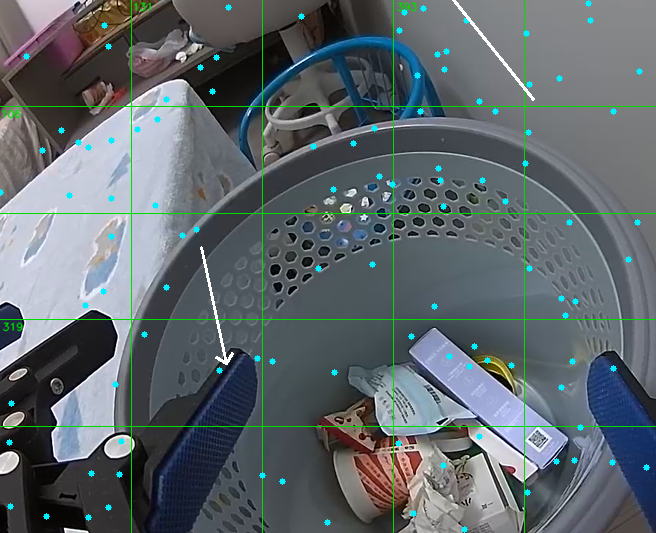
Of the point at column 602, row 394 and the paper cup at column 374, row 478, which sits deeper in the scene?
the paper cup at column 374, row 478

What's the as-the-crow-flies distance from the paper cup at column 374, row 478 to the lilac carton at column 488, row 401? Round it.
~11 cm

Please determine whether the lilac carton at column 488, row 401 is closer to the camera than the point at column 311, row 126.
yes

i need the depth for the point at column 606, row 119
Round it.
~29 cm

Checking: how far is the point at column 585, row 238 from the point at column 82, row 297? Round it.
~37 cm

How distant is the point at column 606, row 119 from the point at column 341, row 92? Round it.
~85 cm

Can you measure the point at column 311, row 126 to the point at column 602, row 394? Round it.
~104 cm

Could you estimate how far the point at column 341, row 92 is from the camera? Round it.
~106 cm

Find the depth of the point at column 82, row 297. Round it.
~34 cm

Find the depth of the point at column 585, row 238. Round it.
~17 cm

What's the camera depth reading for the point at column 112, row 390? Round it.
~26 cm

